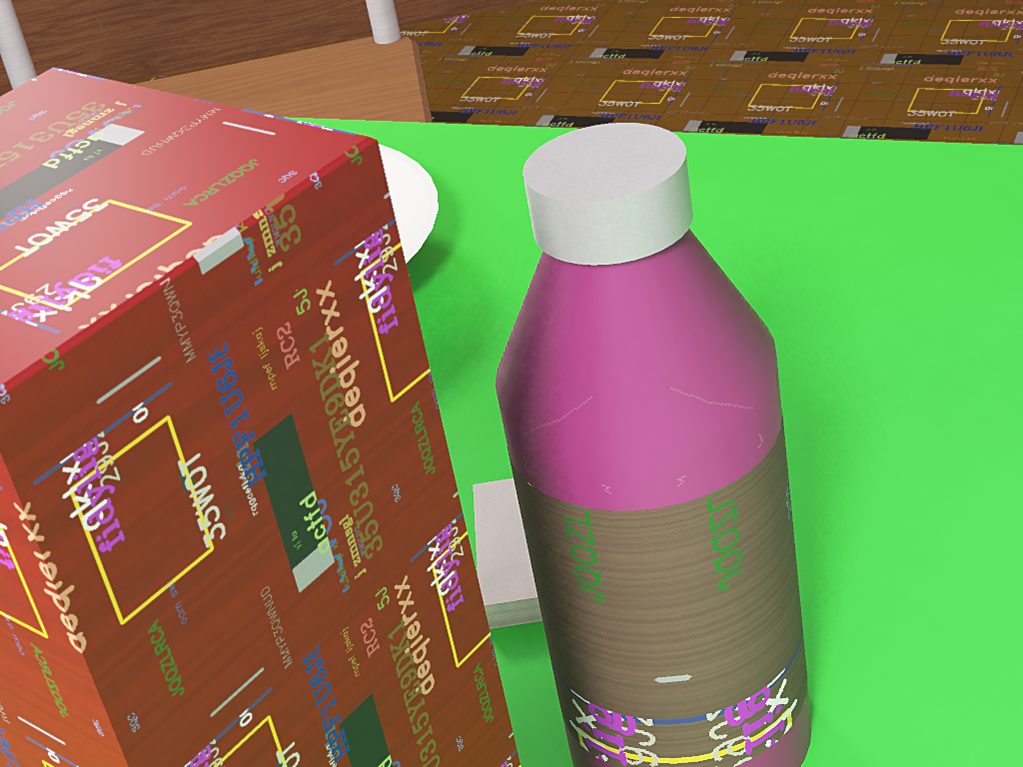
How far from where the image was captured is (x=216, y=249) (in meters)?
0.221

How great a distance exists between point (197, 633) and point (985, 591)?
0.246 meters

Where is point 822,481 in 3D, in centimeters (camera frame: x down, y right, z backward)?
(2.6, 8.3, -46.9)

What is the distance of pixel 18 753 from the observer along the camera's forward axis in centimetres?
25.6

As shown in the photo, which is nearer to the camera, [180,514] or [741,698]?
[180,514]

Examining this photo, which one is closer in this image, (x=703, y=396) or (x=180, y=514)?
(x=180, y=514)

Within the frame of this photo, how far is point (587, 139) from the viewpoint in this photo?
32.9 cm

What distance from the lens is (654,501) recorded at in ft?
1.083

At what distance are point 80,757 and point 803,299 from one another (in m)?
0.346

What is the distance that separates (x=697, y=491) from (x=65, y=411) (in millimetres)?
151

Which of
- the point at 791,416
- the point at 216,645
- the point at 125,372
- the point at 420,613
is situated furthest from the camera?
the point at 791,416

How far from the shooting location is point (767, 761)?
377 mm

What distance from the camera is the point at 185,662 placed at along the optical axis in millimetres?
235

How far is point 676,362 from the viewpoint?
0.322m

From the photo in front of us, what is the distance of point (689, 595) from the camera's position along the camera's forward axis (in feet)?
1.127

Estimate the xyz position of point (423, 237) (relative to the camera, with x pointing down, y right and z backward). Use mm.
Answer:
(-47, -28, -567)

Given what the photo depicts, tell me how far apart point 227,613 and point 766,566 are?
5.64 inches
